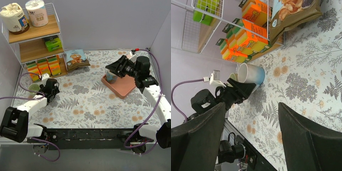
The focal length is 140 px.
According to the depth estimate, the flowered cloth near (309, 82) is 41 cm from the camera.
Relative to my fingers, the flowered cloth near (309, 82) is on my right.
